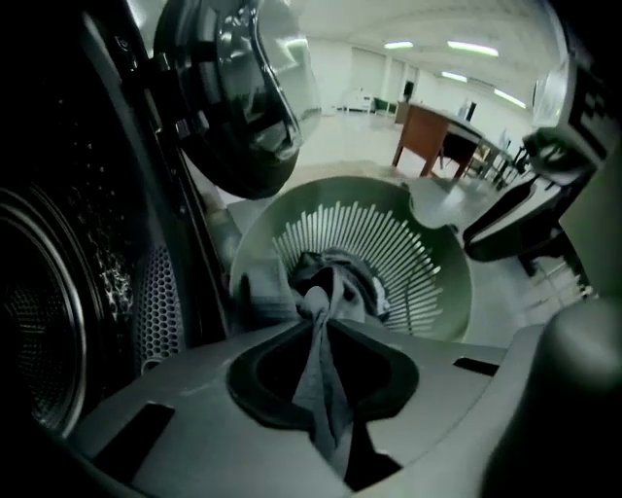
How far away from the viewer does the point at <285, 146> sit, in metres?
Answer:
0.206 m.
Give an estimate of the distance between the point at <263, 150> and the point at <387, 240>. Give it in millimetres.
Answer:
325 mm.
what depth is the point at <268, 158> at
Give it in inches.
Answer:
8.0 in.
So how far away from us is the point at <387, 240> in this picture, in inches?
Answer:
13.6 in.
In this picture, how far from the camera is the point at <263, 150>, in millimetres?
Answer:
182 mm.
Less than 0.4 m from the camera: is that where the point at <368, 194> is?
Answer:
Yes.
